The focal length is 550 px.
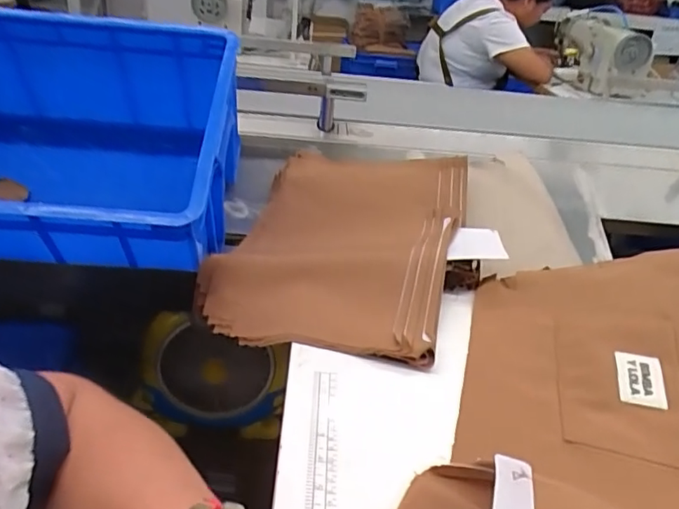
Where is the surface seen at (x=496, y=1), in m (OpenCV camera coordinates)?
(0.527, -0.847, 1.836)

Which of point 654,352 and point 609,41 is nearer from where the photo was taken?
point 654,352

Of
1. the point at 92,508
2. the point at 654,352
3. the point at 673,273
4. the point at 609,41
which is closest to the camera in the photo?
the point at 92,508

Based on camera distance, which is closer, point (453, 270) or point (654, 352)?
point (654, 352)

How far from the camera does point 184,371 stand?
34.06 inches

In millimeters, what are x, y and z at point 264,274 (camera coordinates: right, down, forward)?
(-86, 23, 630)

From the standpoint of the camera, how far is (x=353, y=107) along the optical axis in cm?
93.5

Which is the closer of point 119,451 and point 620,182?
point 119,451

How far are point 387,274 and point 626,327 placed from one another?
0.25 meters

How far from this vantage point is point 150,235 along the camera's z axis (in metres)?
0.62

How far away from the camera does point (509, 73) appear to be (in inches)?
77.62

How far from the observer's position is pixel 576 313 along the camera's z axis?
0.60 m

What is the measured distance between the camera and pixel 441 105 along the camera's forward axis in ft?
4.17

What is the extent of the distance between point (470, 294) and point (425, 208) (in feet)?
0.65

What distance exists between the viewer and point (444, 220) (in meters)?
0.78

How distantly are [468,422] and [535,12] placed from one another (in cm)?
193.2

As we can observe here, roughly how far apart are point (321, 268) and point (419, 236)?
0.473ft

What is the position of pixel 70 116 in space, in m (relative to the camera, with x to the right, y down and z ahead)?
(-0.430, -0.222, 0.877)

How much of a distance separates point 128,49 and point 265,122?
251 millimetres

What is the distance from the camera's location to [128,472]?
13.08 inches

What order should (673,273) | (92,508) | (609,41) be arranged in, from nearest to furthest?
1. (92,508)
2. (673,273)
3. (609,41)

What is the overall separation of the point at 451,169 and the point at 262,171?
1.019 feet

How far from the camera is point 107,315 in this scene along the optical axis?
31.82 inches
